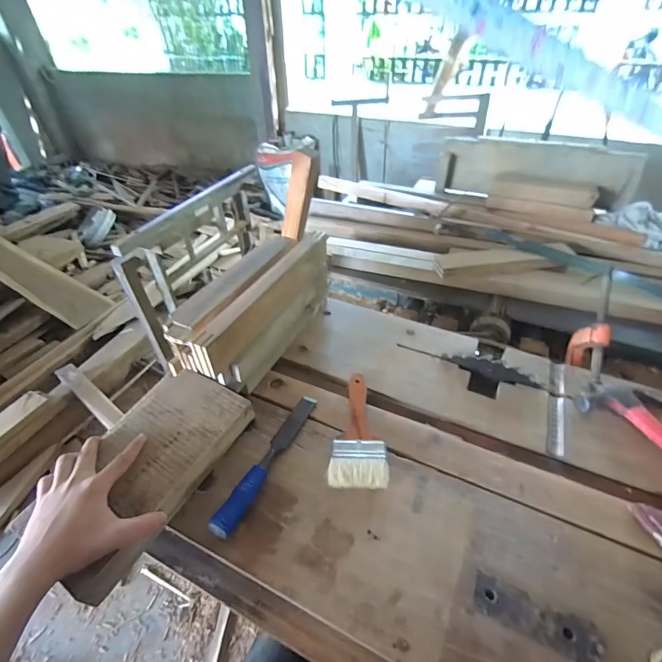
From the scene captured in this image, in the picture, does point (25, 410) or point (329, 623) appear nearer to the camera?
point (329, 623)

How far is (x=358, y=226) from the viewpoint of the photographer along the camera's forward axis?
1119mm

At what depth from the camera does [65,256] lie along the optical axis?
2.116 m

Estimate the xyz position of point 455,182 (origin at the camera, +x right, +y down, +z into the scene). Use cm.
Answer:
(41.3, -49.4, 120.2)

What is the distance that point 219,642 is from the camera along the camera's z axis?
1.021 m

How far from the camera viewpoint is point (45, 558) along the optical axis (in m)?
0.330

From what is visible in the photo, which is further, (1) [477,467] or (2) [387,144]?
(2) [387,144]

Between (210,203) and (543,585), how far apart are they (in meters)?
1.541

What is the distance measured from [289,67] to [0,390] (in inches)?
94.70

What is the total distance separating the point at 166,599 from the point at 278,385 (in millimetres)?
980

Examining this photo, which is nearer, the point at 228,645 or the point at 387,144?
the point at 228,645

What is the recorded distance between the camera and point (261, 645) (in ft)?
1.698

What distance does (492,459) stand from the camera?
1.589 ft

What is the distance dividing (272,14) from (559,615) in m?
2.817

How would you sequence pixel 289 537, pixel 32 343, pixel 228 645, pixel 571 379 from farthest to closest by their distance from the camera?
pixel 32 343, pixel 228 645, pixel 571 379, pixel 289 537

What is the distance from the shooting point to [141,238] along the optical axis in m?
1.237

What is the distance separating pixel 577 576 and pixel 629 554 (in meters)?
0.068

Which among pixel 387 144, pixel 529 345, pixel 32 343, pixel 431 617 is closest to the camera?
pixel 431 617

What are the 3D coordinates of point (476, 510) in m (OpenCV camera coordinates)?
(0.176, 0.218, 0.438)

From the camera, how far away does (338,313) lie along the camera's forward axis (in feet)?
2.373

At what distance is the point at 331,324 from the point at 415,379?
198 mm

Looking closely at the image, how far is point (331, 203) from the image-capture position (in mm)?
1172

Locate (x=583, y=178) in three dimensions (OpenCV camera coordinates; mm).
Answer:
(724, -436, 1035)
